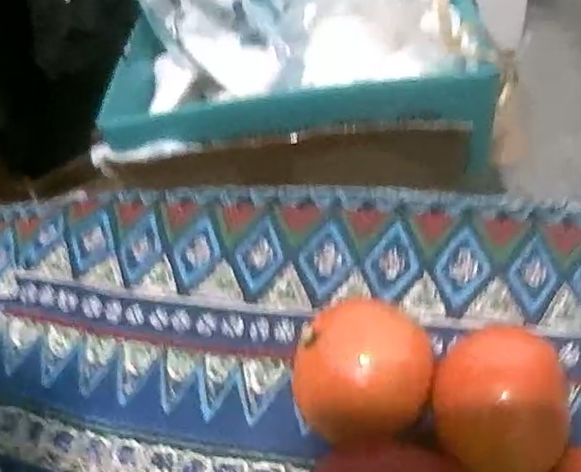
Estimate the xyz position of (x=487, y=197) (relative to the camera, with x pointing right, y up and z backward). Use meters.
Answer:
(0.105, 0.024, -0.275)

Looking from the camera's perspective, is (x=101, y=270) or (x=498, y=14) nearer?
(x=101, y=270)

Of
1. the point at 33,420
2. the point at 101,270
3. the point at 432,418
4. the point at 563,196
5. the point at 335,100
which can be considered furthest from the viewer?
the point at 563,196

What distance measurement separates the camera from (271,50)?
48.3 cm

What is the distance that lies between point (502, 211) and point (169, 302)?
18.6 centimetres

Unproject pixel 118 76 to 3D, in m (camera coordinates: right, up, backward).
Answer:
(-0.174, 0.164, -0.496)

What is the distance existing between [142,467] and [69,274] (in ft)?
0.41

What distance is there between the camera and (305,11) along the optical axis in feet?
1.49

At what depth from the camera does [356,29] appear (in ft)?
1.48

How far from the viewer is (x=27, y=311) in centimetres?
28.3

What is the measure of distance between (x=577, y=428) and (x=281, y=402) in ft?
0.48

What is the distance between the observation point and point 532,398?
0.17 metres

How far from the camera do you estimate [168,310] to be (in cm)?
28.2

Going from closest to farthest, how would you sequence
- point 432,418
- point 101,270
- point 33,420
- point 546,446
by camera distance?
point 546,446, point 432,418, point 33,420, point 101,270

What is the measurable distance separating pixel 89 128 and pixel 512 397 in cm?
82.4

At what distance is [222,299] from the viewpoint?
28.2cm

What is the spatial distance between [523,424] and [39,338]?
25.2 centimetres

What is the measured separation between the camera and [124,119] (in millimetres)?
446

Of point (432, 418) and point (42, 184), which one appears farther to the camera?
point (42, 184)

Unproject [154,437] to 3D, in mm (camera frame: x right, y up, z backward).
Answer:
(-70, -95, -242)

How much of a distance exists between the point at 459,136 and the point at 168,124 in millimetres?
251

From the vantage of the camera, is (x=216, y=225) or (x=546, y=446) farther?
(x=216, y=225)

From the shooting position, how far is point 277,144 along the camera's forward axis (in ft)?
1.51
